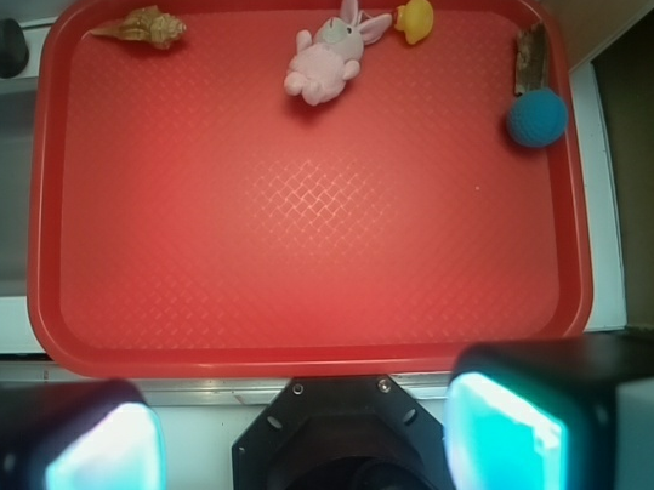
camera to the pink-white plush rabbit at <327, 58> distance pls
280 mm
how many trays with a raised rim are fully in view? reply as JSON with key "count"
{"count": 1}
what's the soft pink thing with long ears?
It's a plush rabbit toy.
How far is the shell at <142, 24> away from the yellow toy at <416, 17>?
209 mm
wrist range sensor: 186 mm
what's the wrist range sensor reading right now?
The wrist range sensor reads 186 mm.
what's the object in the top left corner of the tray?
It's a spiral seashell.
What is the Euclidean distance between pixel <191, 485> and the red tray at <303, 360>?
127 mm
